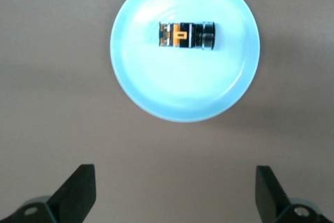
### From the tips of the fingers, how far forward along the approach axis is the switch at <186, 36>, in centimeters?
16.3

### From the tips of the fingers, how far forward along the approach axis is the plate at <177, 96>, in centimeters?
19.9

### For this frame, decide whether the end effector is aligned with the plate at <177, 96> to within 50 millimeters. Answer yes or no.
yes

